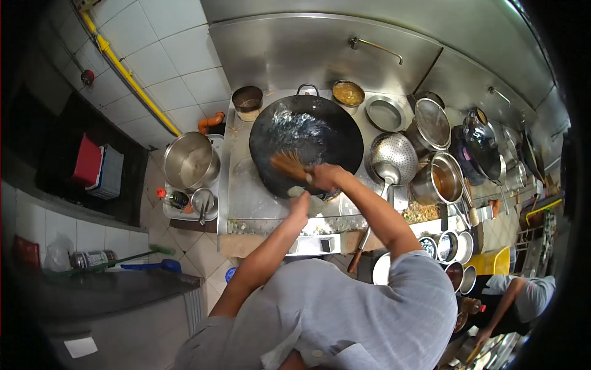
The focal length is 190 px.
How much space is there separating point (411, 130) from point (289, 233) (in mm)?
766

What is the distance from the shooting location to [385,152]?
0.810 m

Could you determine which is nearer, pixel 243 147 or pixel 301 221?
pixel 301 221

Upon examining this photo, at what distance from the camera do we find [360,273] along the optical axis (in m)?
0.940

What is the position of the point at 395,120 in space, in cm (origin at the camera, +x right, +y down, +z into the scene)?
(62.3, -31.7, 92.6)

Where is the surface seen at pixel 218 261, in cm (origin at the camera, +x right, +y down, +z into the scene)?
(-56.1, 69.9, 136.4)

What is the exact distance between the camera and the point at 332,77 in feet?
3.392

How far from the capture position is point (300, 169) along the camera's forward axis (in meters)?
0.655

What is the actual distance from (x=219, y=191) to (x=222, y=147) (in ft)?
0.735

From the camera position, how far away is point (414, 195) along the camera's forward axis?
30.57 inches

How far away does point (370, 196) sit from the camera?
0.428m

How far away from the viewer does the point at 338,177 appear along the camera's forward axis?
19.07 inches

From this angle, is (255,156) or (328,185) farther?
(255,156)

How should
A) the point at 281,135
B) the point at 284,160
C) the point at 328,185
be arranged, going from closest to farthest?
the point at 328,185, the point at 284,160, the point at 281,135

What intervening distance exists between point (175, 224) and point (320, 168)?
81.5 cm

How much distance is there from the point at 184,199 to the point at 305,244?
549 millimetres

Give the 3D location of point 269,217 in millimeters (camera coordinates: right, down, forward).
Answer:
(-78, 182, 804)

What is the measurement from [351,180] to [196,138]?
735 millimetres

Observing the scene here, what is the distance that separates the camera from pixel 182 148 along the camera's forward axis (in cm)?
82.4

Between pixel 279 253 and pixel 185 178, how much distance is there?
710 mm

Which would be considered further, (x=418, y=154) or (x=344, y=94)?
(x=344, y=94)

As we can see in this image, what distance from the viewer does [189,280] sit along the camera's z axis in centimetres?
123.3

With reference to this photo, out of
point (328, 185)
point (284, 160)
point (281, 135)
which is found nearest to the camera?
point (328, 185)
